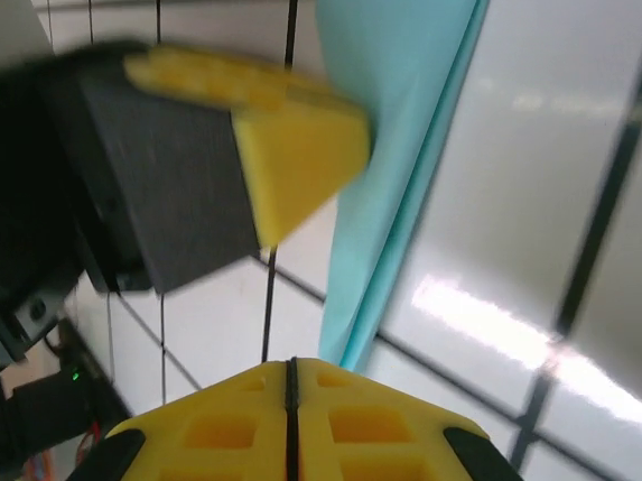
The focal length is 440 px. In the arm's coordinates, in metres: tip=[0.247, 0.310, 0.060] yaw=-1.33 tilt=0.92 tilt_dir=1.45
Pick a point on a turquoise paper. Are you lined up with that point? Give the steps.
Turquoise paper: pixel (401, 8)
Spot straight below the gripper: (429, 321)
Error right in the image ≈ -0.008 m
Error up in the image ≈ 0.083 m
Image right, in the arm's axes = (cos(yaw), sin(yaw)) = (cos(-1.33), sin(-1.33)) = (0.238, -0.971)
Image up, in the arm's axes = (-sin(yaw), cos(yaw)) = (0.971, 0.238)
Move = error right × image right + error up × image up = -0.008 × (0.238, -0.971) + 0.083 × (0.971, 0.238) = (0.079, 0.028) m
Goal = tip + move = (0.247, 0.310) + (0.079, 0.028) = (0.326, 0.338) m
Distance to move = √(0.079² + 0.028²) = 0.084 m
Lined up (within 0.02 m)? 0.084 ≥ 0.02, so no
